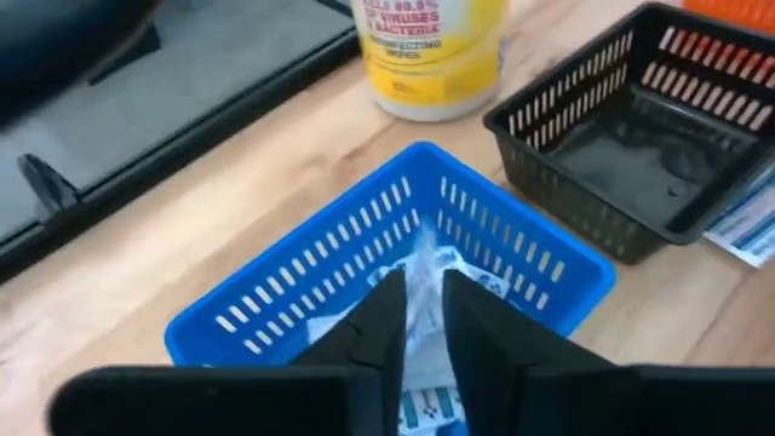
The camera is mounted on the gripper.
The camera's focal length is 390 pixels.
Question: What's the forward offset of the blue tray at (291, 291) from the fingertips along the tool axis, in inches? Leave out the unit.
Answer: 3.1

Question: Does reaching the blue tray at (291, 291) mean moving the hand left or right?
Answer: left

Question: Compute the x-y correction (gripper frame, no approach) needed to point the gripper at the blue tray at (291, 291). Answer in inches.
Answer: left by 2.4; down by 1.8

